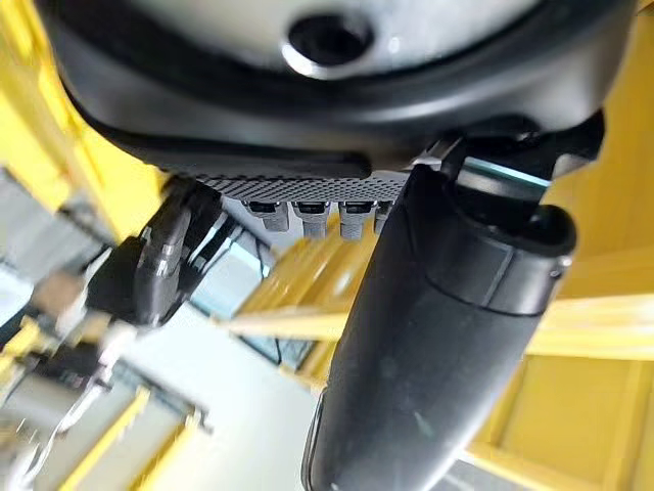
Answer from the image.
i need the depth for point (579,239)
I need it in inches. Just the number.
6.5
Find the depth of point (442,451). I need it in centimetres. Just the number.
7.8
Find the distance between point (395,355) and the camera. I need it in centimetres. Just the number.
7.2
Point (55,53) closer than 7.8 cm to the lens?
Yes.
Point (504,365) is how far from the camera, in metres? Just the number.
0.065
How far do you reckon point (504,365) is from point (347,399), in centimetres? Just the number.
4.0
